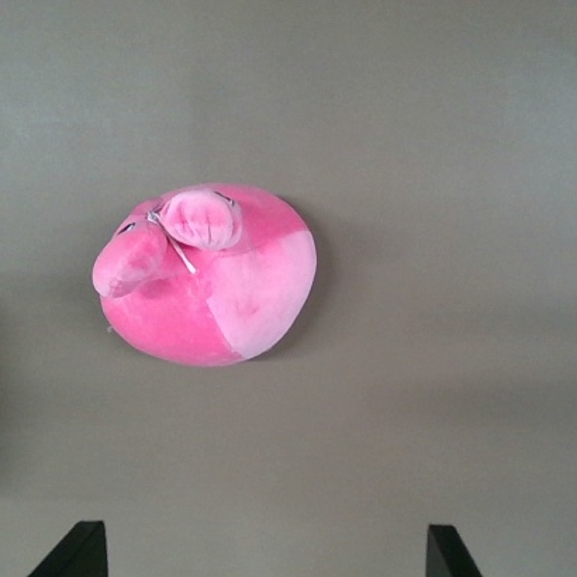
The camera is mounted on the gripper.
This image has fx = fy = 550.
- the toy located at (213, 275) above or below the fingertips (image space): above
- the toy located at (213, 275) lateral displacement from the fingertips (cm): 5.7 left
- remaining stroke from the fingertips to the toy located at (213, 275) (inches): 9.8
